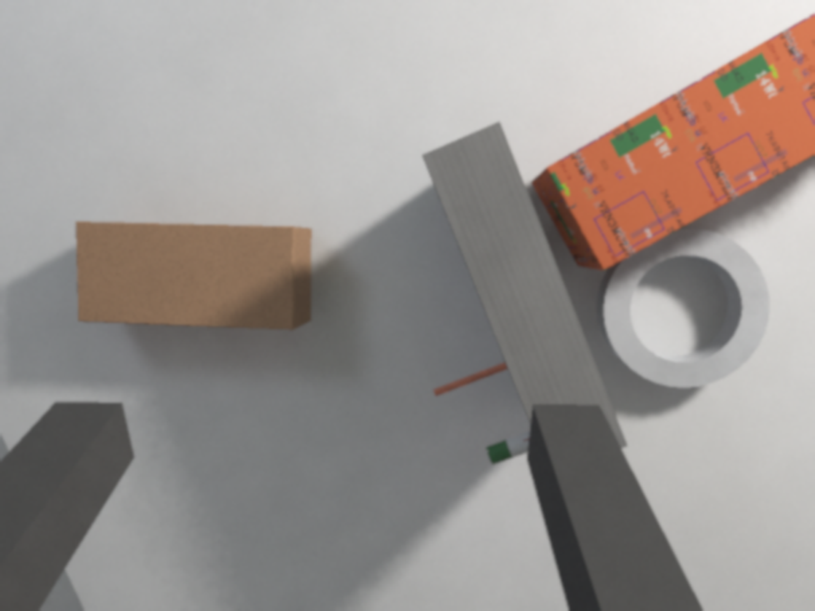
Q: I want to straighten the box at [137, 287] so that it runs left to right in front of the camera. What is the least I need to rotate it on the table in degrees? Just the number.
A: 1
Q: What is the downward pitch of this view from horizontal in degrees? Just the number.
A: 82
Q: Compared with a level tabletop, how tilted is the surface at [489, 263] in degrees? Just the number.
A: 0
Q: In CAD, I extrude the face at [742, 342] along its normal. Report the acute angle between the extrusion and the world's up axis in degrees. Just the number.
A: 1
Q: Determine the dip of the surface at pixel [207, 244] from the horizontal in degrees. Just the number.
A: 0
